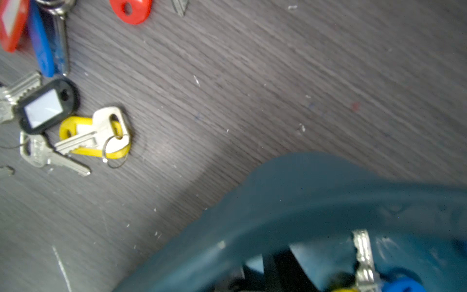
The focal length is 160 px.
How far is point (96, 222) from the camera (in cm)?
11.6
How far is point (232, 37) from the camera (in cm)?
8.0
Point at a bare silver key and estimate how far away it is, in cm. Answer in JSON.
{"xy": [91, 139], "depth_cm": 9.8}
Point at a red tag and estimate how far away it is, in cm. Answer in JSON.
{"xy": [132, 10], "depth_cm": 8.3}
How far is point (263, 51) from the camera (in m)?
0.080
